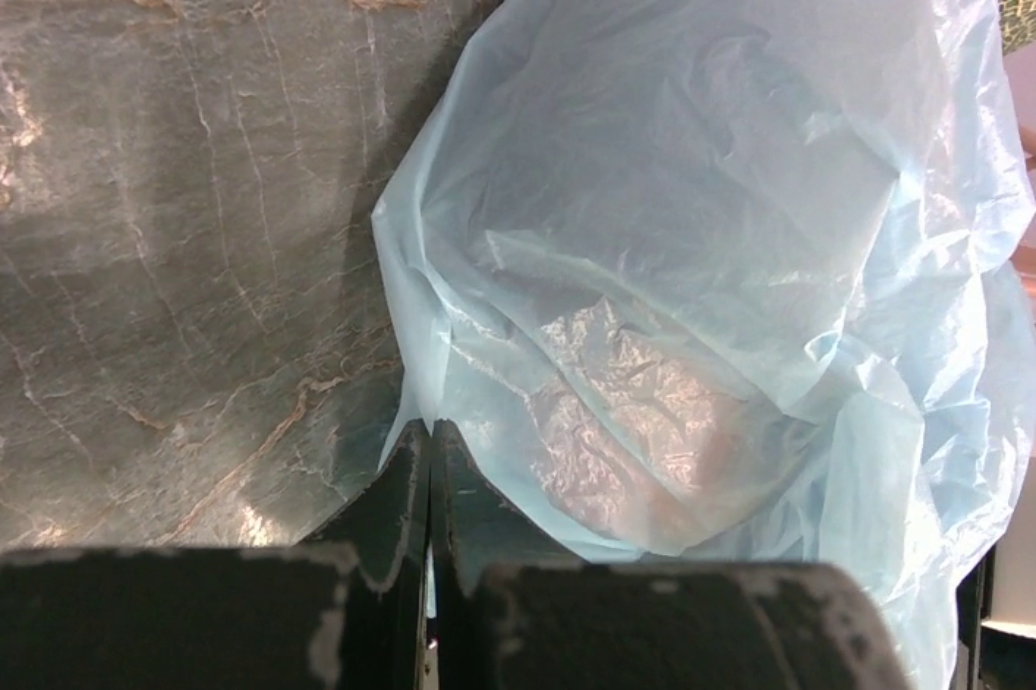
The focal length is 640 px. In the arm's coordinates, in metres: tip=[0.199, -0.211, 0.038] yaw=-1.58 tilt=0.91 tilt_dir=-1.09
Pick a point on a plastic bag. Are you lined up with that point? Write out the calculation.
Plastic bag: at (702, 213)
Where the gripper would land if lowered straight down: (336, 383)
Offset right in the picture ~ 0.065 m
Offset up in the picture ~ 0.045 m
Picture right, in the arm's axes = (cos(yaw), sin(yaw)) = (cos(-1.58), sin(-1.58)) = (-0.009, -1.000)
Picture up, in the arm's axes = (-sin(yaw), cos(yaw)) = (1.000, -0.009)
Move = offset right * picture right + offset up * picture up = 0.065 * (-0.009, -1.000) + 0.045 * (1.000, -0.009) = (0.044, -0.065) m
New position = tip + move = (0.199, -0.211) + (0.044, -0.065) = (0.243, -0.276) m
Distance to move = sqrt(0.044**2 + (-0.065)**2) = 0.078 m
Lined up (within 0.02 m)? 0.078 >= 0.02, so no
